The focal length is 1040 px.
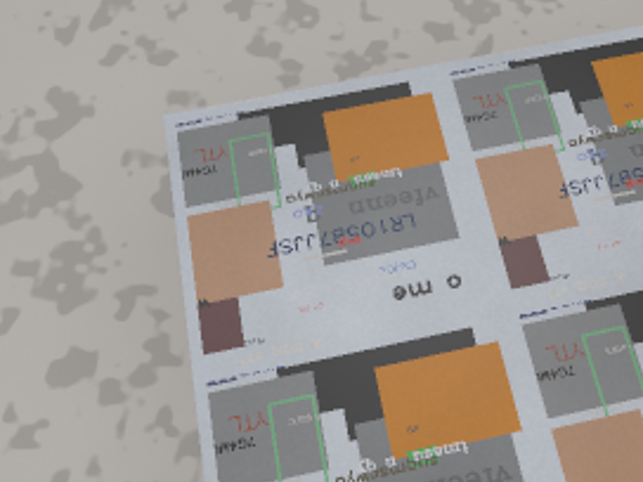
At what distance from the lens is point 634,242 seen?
20.5 cm

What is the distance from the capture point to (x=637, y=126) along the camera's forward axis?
0.218 m

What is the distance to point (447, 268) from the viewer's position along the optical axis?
0.682 ft

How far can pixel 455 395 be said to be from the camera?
0.639 ft

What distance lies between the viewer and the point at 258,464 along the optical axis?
19.4cm

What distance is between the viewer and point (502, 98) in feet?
0.742

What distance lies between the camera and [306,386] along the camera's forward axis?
0.200 meters

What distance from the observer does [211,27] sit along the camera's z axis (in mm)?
281

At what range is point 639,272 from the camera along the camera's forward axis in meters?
0.202
